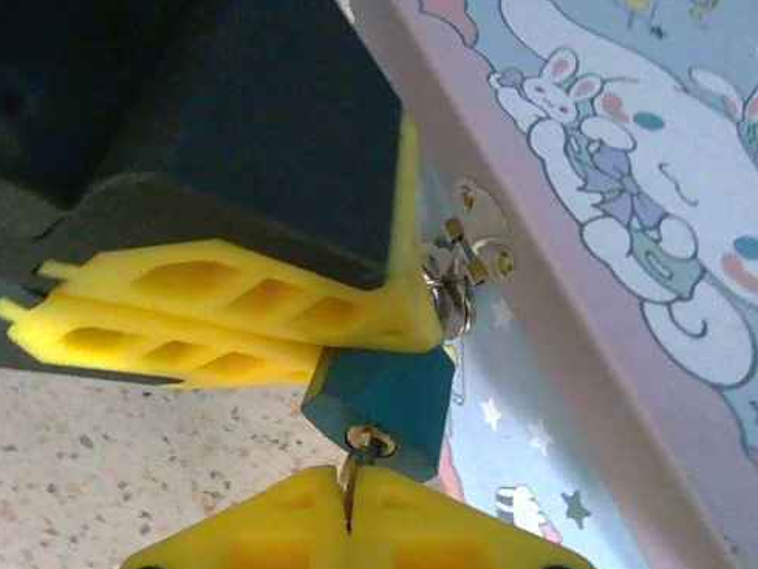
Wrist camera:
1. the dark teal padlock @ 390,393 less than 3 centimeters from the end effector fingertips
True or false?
true
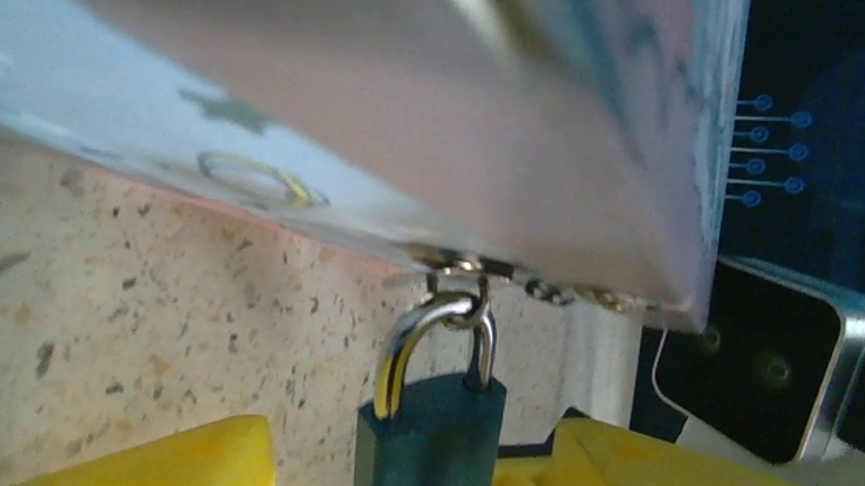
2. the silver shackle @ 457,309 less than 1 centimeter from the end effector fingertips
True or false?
false
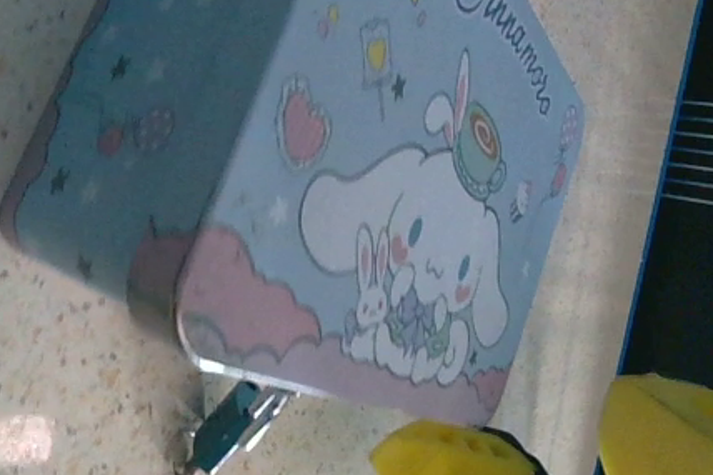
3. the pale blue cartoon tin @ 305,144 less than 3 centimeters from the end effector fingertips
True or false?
false
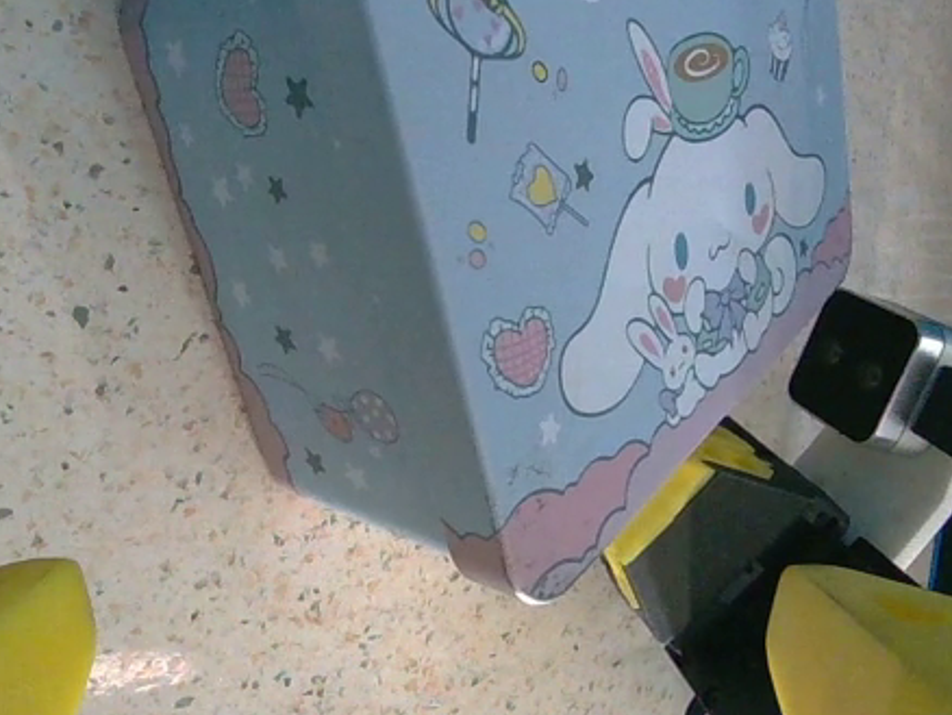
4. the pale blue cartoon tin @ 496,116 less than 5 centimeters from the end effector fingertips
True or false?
false
